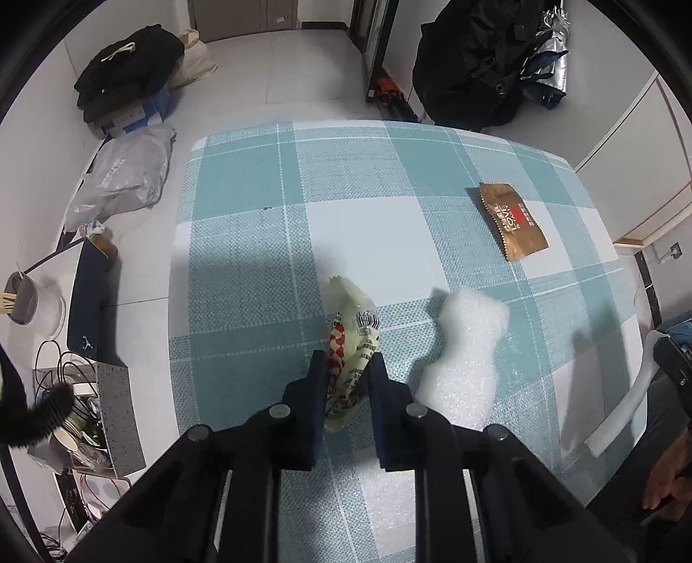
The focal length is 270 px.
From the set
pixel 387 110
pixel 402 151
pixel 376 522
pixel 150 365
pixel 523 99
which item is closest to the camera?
pixel 376 522

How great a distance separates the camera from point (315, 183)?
0.512 ft

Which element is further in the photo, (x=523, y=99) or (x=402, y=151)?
(x=523, y=99)

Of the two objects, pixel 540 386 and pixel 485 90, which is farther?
pixel 485 90

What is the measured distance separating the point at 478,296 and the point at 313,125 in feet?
0.550

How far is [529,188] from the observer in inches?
7.50

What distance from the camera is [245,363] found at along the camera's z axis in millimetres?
118

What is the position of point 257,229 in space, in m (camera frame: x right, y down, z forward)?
(-0.049, -0.037, 0.141)

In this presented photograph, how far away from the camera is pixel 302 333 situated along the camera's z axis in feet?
0.415

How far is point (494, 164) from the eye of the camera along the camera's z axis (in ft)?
0.627

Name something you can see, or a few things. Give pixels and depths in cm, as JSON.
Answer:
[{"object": "flat brown foil packet", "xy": [513, 220], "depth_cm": 16.2}, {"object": "counter", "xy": [242, 208], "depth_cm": 14.4}, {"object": "pale green crinkled snack wrapper", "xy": [351, 342], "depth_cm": 11.5}]

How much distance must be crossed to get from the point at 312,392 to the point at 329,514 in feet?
0.246

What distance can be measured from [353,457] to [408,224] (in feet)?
0.436

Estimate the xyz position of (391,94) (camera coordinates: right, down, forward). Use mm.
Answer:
(169, -742, 771)

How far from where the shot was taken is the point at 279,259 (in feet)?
0.450

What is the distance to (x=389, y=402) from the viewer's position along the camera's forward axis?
84 mm

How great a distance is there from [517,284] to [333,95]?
1068 millimetres

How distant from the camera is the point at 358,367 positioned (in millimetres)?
110
